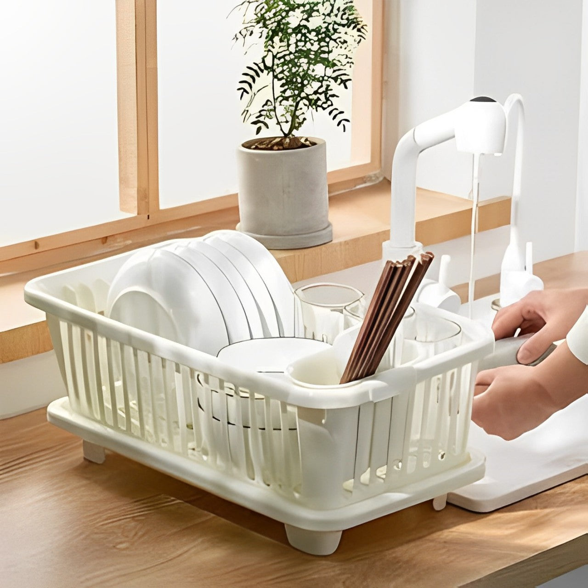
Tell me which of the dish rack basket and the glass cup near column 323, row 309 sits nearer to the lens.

The dish rack basket.

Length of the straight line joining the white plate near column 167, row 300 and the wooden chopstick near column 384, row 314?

0.29m.

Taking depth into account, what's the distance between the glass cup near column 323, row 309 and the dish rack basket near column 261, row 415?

0.24m.

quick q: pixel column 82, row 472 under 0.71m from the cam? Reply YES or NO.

NO.

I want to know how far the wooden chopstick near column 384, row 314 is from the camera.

1.34m.

